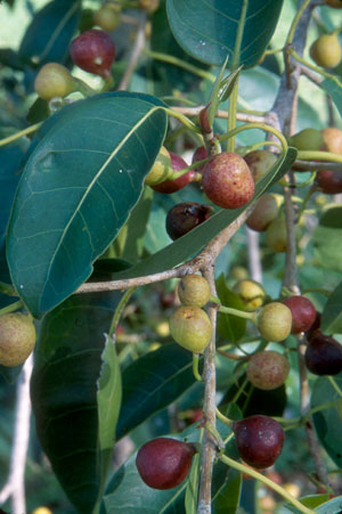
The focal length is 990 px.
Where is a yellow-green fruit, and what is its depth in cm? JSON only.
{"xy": [190, 328], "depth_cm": 25.7}
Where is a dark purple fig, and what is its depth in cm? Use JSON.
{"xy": [164, 462], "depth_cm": 26.9}
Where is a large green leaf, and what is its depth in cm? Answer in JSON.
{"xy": [79, 193], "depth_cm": 26.2}
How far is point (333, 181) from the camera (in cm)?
34.1
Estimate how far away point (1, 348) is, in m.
0.254
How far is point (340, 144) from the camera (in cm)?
34.4
